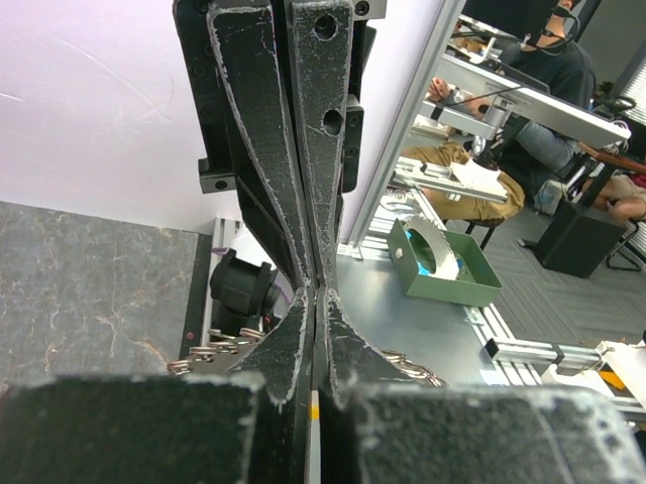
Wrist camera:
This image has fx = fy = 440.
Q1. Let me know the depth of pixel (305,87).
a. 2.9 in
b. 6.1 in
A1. b.

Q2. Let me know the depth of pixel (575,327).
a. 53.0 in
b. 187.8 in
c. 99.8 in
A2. c.

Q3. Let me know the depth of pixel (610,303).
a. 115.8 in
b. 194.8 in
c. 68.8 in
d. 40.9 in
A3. a.

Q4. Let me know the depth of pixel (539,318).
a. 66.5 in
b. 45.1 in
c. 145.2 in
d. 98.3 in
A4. d.

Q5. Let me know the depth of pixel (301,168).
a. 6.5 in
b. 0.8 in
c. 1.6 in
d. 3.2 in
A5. a.

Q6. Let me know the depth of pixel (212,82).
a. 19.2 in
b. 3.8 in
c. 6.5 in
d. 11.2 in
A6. c.

